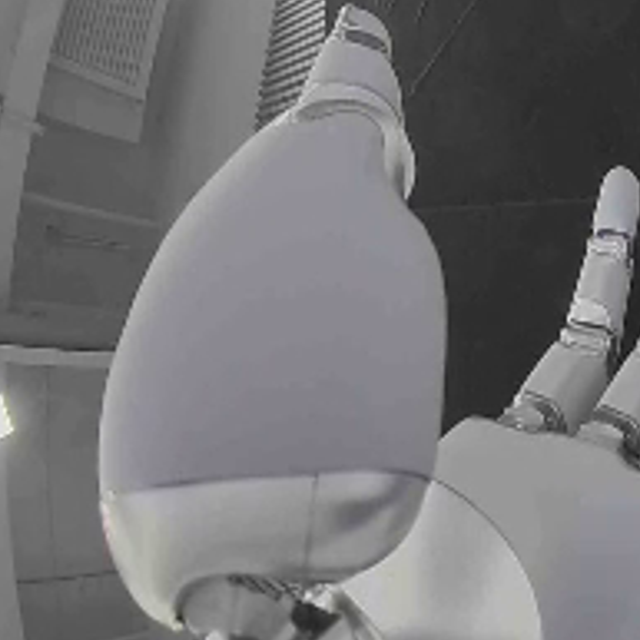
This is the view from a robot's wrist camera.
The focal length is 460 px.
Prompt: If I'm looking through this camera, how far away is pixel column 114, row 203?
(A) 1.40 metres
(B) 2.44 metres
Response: (B) 2.44 metres

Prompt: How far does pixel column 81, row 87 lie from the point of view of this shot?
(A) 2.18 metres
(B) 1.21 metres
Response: (A) 2.18 metres

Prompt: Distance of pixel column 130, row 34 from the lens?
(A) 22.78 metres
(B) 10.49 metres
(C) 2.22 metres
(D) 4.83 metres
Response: (C) 2.22 metres

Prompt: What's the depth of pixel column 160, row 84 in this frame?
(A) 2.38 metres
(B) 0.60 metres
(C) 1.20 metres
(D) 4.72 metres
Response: (A) 2.38 metres

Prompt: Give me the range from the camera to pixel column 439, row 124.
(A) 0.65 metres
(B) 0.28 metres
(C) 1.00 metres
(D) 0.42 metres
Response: (C) 1.00 metres

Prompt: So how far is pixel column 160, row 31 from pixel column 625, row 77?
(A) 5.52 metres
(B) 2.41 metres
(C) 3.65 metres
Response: (B) 2.41 metres

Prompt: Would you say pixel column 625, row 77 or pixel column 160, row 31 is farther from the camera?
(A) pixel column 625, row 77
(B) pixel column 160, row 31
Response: (B) pixel column 160, row 31

